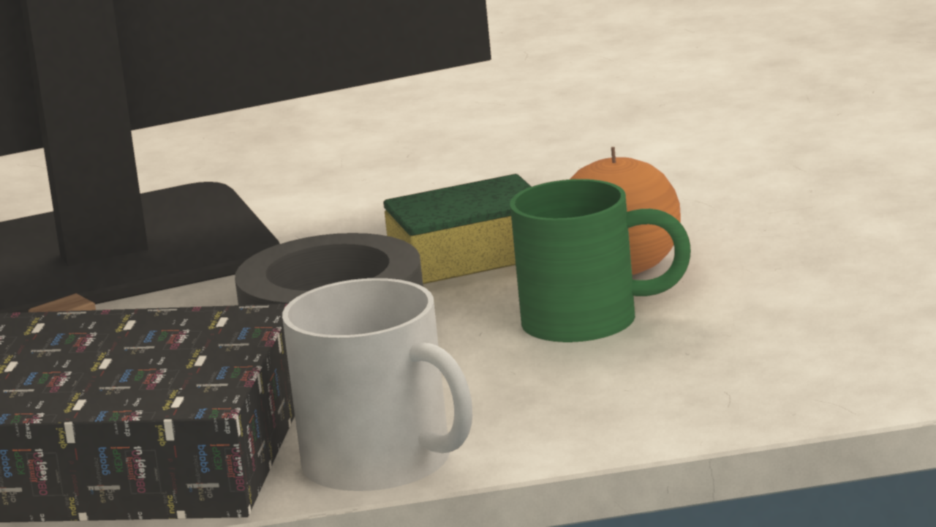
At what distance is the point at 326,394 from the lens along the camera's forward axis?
1540mm

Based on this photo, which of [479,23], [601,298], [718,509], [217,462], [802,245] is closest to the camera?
[217,462]

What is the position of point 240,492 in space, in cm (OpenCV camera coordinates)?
(-12.2, 12.2, 153.3)

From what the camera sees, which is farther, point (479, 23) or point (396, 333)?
point (479, 23)

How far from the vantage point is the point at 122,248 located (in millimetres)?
1901

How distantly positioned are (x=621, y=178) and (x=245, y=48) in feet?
0.97

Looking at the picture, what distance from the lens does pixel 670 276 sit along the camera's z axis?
1729 millimetres

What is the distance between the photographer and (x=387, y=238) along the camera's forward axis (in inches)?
69.97

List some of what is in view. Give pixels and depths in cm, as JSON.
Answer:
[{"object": "sponge", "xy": [458, 226], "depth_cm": 182.3}]

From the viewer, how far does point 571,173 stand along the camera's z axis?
1998 mm

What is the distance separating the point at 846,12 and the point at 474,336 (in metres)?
0.67

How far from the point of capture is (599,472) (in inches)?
61.10

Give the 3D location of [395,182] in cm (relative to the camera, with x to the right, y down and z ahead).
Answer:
(-5.1, -5.7, 201.5)

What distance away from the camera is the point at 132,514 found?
1547 mm

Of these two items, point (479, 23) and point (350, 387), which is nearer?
point (350, 387)

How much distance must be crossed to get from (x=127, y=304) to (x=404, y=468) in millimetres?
354

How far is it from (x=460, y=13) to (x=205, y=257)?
0.25 meters

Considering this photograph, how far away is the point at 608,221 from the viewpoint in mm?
1700
